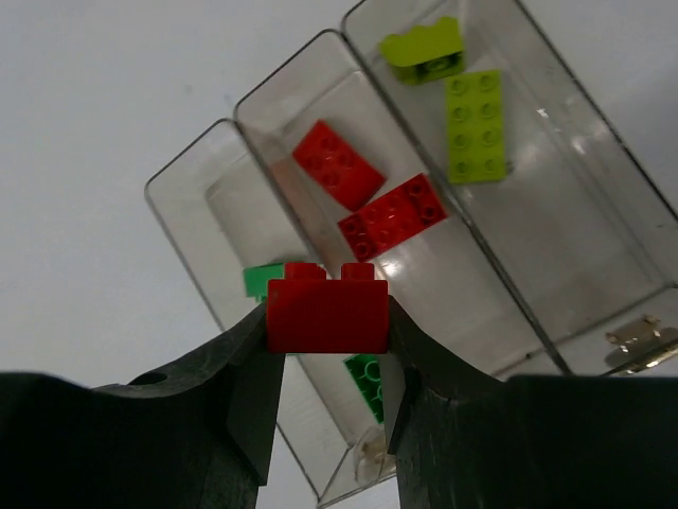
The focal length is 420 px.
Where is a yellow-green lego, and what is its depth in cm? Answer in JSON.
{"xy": [422, 55], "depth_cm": 23.8}
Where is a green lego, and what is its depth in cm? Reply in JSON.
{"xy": [363, 366], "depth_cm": 26.9}
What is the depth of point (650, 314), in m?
0.242
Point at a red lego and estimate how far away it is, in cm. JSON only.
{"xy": [323, 154], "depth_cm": 27.3}
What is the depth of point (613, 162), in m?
0.244
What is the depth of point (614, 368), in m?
0.208
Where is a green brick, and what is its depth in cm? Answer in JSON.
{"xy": [255, 276], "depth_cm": 27.5}
